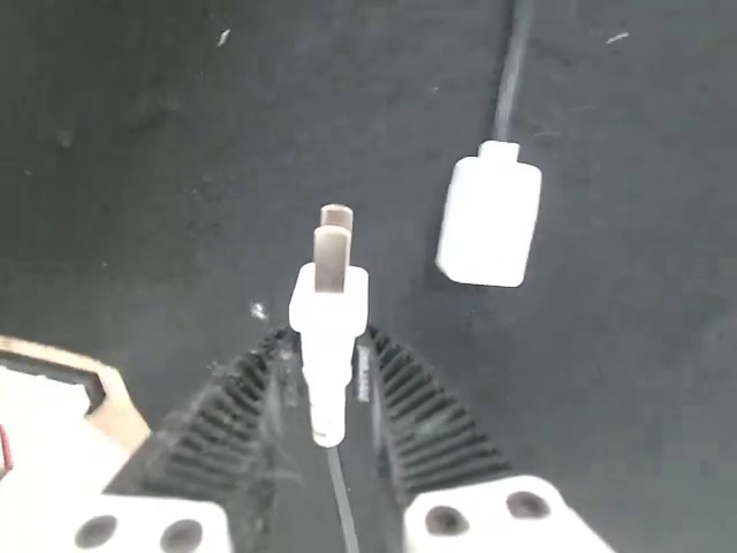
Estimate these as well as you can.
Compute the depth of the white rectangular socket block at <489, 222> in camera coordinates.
Somewhere near 0.205 m.
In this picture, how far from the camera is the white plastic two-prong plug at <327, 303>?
That's 0.112 m.
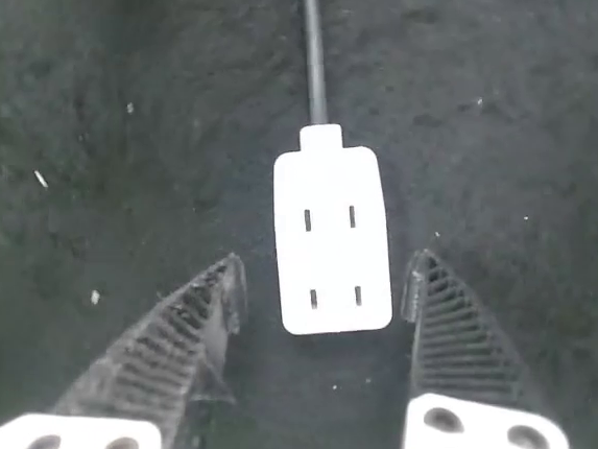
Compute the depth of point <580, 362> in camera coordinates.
Somewhere near 0.148 m.
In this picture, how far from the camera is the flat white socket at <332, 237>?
That's 0.128 m.
